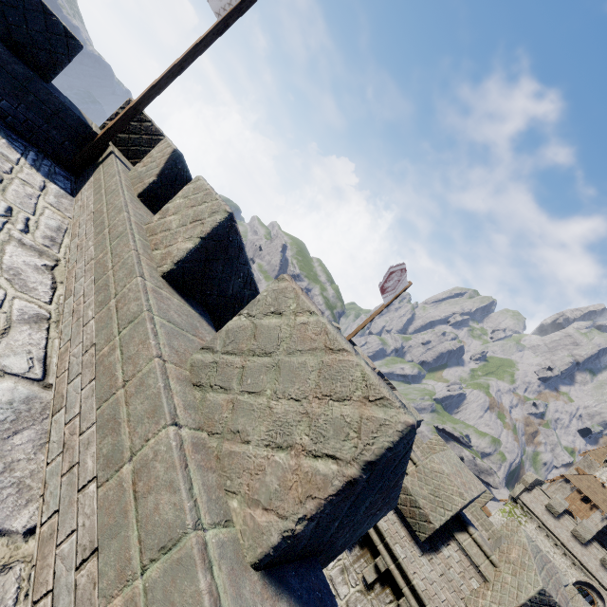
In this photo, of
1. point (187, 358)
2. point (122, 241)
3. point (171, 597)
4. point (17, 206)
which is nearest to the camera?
point (171, 597)

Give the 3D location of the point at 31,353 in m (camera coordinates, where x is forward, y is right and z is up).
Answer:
(2.51, -2.25, -0.41)

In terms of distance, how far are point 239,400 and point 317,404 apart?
1.71 ft

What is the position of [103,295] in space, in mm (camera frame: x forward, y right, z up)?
(2807, -1846, 75)

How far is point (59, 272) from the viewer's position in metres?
3.59

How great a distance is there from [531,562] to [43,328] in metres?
10.8

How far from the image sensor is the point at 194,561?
1.18 metres

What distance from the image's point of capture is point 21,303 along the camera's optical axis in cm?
281

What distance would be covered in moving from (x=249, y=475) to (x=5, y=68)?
25.1 feet

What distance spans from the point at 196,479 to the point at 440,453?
985cm

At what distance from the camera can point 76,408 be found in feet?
6.97

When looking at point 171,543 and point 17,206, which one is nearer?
point 171,543

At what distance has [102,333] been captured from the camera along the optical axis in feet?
8.05

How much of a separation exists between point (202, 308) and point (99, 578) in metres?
2.37

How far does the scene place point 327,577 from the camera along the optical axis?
9578 millimetres

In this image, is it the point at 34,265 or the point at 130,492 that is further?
the point at 34,265

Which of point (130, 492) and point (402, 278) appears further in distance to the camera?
point (402, 278)

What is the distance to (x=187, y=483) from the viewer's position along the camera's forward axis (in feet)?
4.63

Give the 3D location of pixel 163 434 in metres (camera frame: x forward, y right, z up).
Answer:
(1.58, -0.73, -0.69)

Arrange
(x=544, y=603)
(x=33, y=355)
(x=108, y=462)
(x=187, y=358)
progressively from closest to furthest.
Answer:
(x=108, y=462)
(x=187, y=358)
(x=33, y=355)
(x=544, y=603)

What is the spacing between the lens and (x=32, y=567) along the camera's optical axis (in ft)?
5.20

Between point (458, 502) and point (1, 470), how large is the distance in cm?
978

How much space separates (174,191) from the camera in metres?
4.98
